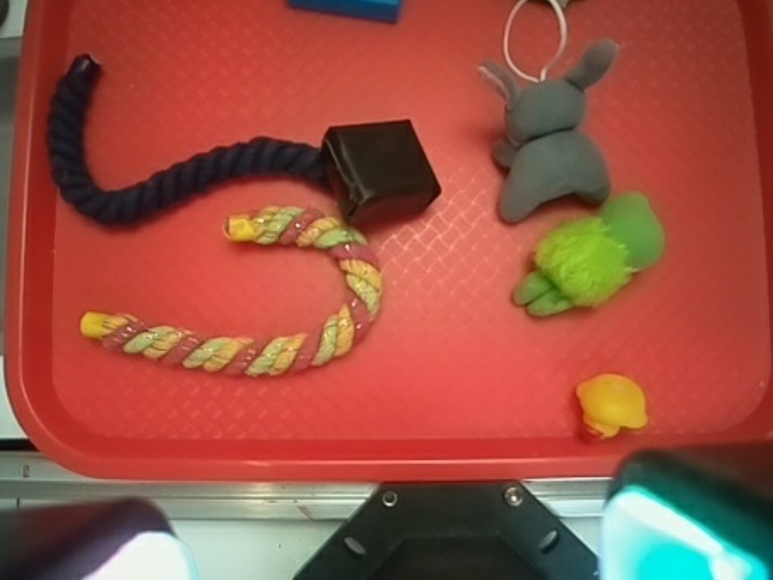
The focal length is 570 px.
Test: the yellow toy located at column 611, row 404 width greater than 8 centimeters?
No.
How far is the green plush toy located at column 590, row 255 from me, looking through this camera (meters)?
Roughly 0.266 meters.
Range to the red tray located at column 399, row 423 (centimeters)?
Roughly 28.4 centimeters.
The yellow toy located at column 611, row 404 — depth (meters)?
Roughly 0.273 meters.
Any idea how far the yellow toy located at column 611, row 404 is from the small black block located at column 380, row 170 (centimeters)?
Roughly 15.6 centimeters.
